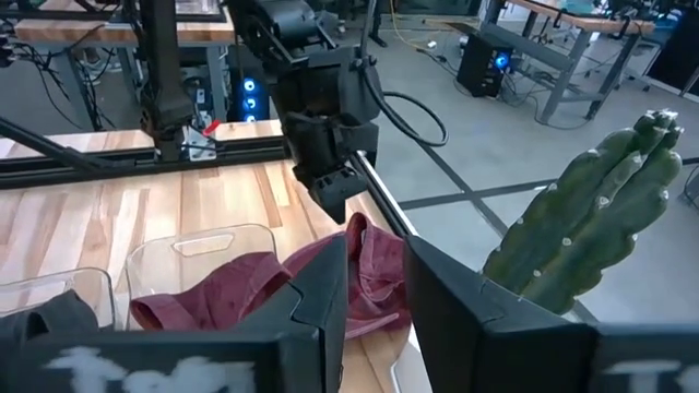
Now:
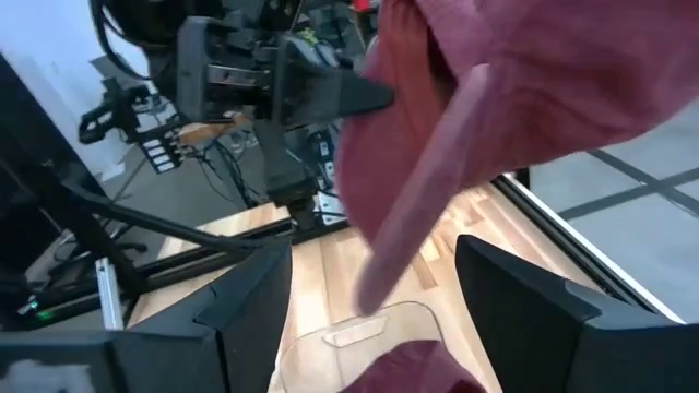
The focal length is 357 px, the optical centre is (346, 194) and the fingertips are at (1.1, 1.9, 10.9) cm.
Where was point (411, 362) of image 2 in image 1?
[245, 267]
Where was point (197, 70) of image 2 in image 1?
out of view
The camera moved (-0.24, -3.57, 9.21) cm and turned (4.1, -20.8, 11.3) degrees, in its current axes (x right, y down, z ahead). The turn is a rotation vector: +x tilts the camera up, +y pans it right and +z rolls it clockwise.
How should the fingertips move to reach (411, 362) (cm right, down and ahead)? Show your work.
Same point in image 1: (245, 267)
Lens distortion: small
Corrected for the turn = (245, 267) rotated by (-4.1, 20.8, -11.3) degrees = (394, 297)
Disparity in y = 297 - 362 = -65 px
Pixels from centre = 297 - 194 = 103 px
Depth = (focal length * move down - pixels from centre * move ahead) / disparity = (357 * (-3.57) - 103 * 9.21) / (-65) = (-1274.49 - 948.63) / (-65) = -2223.12 / (-65) = 34.2 cm
Right of the camera = (x - centre x) * depth / focal length = (411 - 346) * 34.2 / 357 = 6.2 cm
Down from the camera = (y - centre y) * depth / focal length = (362 - 194) * 34.2 / 357 = 16.1 cm
From the fingertips = (right, down, depth) - fingertips = (6.2, 16.1, 34.2) - (1.1, 1.9, 10.9) = (5.1, 14.2, 23.3) cm
Would the fingertips close on that exact spot? no
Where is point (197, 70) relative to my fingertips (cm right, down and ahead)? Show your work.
Same point in image 1: out of view, so can't triangulate
Estimated depth ≈ 19.7 cm
Right of the camera = (x - centre x) * depth / focal length = (197 - 346) * 19.7 / 357 = -8.2 cm
Down from the camera = (y - centre y) * depth / focal length = (70 - 194) * 19.7 / 357 = -6.8 cm
From the fingertips = (right, down, depth) - fingertips = (-8.2, -6.8, 19.7) - (1.1, 1.9, 10.9) = (-9.3, -8.7, 8.8) cm
Would the fingertips close on that exact spot? no
